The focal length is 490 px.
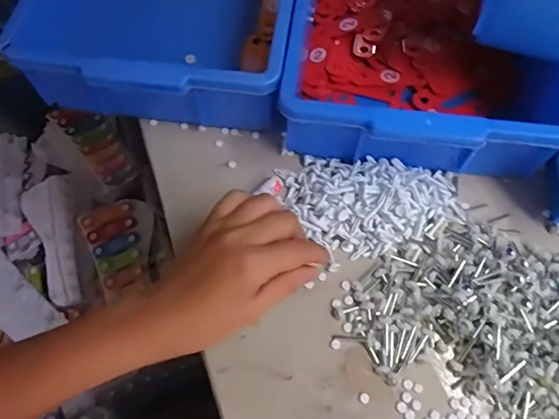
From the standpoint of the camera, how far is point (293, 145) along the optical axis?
0.470 m

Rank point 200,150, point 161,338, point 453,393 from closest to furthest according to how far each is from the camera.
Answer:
point 161,338, point 453,393, point 200,150

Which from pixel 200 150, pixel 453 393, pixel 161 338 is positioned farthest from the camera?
pixel 200 150

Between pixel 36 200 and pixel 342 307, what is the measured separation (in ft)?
2.223

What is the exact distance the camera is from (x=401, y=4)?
20.67 inches

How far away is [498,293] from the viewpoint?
0.408 m

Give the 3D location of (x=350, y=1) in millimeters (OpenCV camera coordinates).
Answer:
(80, -233, 532)

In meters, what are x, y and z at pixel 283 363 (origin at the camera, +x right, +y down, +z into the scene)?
(0.003, 0.125, 0.408)

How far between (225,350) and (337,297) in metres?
0.105

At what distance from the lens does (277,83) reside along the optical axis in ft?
1.330

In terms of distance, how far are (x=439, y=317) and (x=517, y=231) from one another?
0.376ft

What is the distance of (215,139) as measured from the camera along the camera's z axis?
1.608 feet

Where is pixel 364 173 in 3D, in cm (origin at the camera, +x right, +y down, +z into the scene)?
(8.0, -3.5, 45.8)

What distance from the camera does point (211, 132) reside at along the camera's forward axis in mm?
493

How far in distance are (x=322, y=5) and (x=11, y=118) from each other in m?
0.754

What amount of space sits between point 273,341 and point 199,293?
10.3 centimetres

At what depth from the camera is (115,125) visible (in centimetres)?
92.2

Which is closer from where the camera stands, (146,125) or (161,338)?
(161,338)

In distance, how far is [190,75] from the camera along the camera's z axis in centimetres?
40.1

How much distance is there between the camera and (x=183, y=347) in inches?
14.07

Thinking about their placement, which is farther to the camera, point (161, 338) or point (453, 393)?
point (453, 393)

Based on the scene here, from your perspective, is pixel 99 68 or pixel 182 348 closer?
pixel 182 348

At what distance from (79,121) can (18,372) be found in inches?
26.15
